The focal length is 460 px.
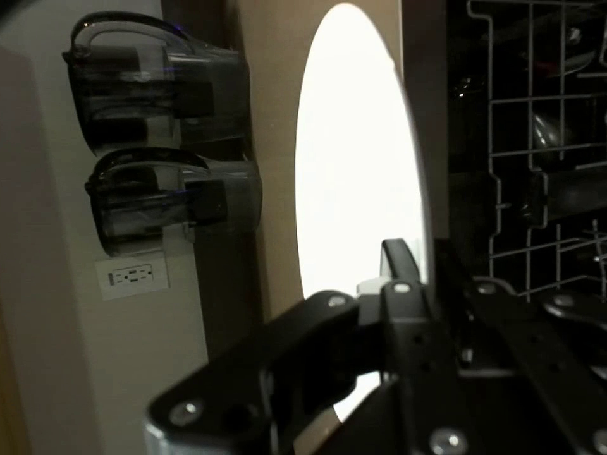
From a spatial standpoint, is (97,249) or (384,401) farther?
(97,249)

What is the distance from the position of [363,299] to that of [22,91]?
34.25 inches

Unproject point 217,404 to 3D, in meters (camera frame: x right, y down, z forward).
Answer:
(-0.016, 0.033, 0.087)

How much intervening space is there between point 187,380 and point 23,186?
2.872 ft

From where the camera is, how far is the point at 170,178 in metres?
0.75

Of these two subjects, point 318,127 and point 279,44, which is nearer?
point 318,127

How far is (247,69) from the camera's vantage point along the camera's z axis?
75.9 cm

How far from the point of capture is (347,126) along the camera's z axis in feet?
0.76

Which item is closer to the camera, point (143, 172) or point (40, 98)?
point (143, 172)

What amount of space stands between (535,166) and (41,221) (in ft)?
2.63

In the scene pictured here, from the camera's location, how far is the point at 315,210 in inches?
11.13

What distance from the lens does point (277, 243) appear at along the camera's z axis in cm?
75.2

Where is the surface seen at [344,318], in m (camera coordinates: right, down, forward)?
(0.010, 0.023, 0.117)

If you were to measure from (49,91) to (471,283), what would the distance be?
87.5 centimetres

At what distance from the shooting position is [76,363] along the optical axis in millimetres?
912

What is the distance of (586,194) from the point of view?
0.50 m

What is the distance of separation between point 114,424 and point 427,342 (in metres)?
1.02

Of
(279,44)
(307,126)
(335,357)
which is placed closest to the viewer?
(335,357)

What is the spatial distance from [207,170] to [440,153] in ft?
1.55

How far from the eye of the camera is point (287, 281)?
2.391 feet

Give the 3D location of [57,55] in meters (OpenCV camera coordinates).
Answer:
(-0.414, -0.291, 0.817)

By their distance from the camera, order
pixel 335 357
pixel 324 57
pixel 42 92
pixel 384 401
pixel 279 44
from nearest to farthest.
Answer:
pixel 384 401
pixel 335 357
pixel 324 57
pixel 279 44
pixel 42 92

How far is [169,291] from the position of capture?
943 mm
